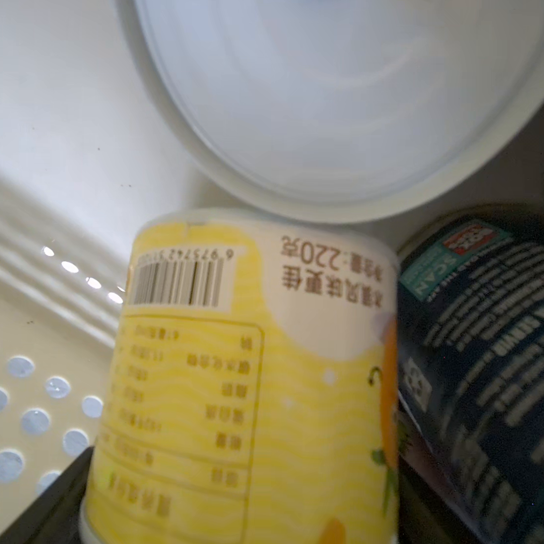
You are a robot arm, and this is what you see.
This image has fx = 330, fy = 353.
- Tell me the distance from the viewpoint to the white lid at pixel (353, 89). (Unit: mm) Roughly is fine.
- Roughly 61 mm.
- Should the gripper go up or down in the onboard camera view so it's aimed squarely at the white lid at pixel (353, 89)?
- It has to go up to point at the white lid at pixel (353, 89).
- The yellow can at pixel (245, 471) sideways from the fingers: how far? (Unit: mm) Roughly is fine.
- For the yellow can at pixel (245, 471): 2 mm to the right.
- Which way to the white lid at pixel (353, 89) from the tool tip, left or right?
- Hmm, right.
